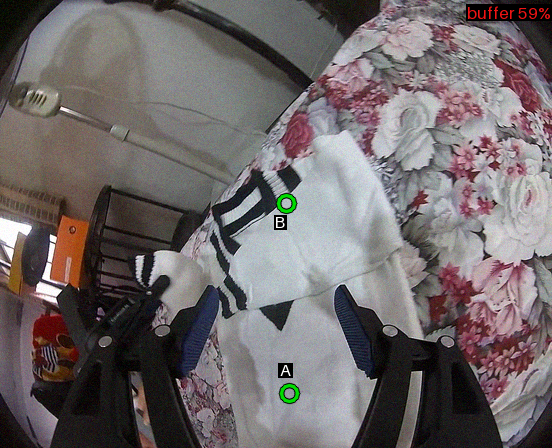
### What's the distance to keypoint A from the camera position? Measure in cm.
21.4

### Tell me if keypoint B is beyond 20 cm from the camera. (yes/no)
yes

